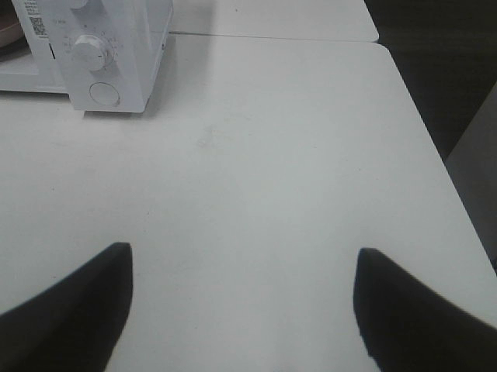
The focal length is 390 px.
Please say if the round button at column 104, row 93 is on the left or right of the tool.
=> Left
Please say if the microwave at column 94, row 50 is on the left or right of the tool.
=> Left
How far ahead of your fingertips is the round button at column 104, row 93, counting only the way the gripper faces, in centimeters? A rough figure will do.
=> 40cm
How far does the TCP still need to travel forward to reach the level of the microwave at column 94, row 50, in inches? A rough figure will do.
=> 14in
